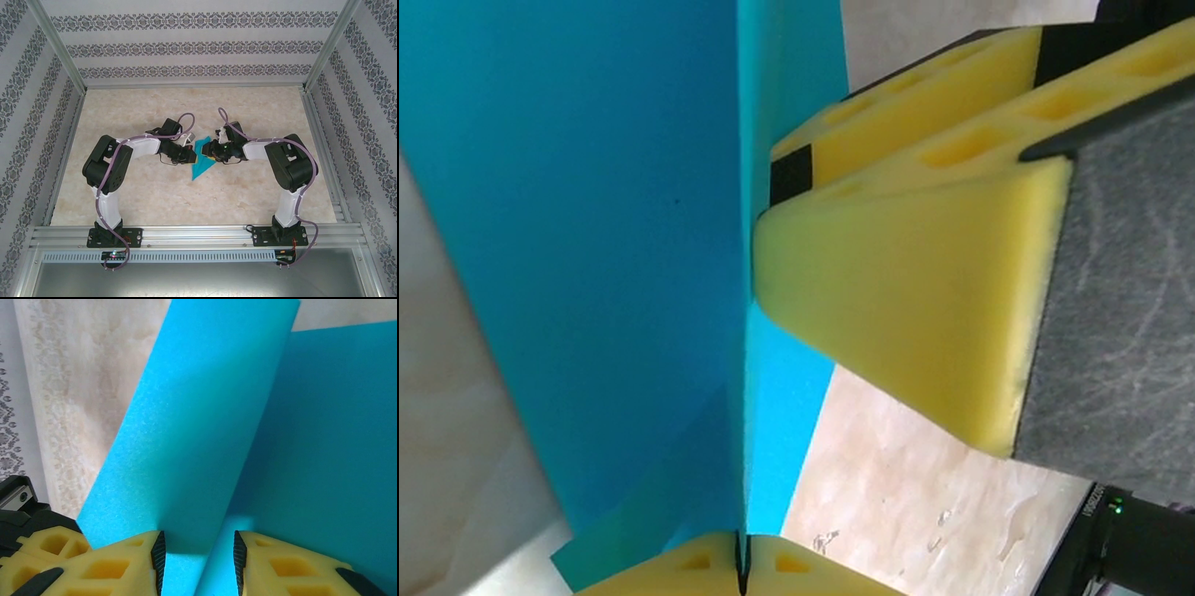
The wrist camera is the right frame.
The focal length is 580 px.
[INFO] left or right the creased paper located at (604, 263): Left.
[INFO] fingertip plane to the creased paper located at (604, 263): 1.8 centimeters.
